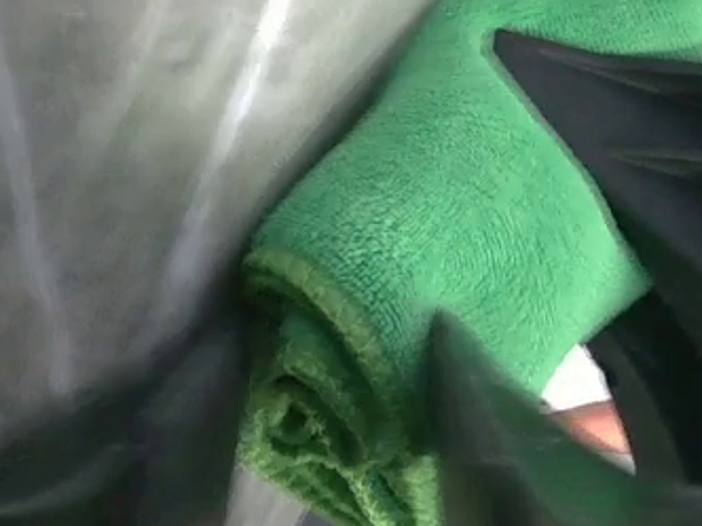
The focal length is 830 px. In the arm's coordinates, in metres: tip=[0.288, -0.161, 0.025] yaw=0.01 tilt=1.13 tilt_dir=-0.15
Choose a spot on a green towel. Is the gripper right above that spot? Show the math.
Green towel: pixel (447, 203)
Spot straight below the gripper: (250, 289)
Gap right in the picture ≈ 0.024 m
Gap up in the picture ≈ 0.014 m
Picture right, in the arm's axes = (cos(yaw), sin(yaw)) = (cos(0.01), sin(0.01)) = (1.000, 0.010)
Picture up, in the arm's axes = (-sin(yaw), cos(yaw)) = (-0.010, 1.000)
Move = gap right × picture right + gap up × picture up = 0.024 × (1.000, 0.010) + 0.014 × (-0.010, 1.000) = (0.024, 0.014) m
Goal = tip + move = (0.288, -0.161) + (0.024, 0.014) = (0.312, -0.147) m
Length of the move = √(0.024² + 0.014²) = 0.028 m
Lined up (within 0.02 m)? 0.028 ≥ 0.02, so no
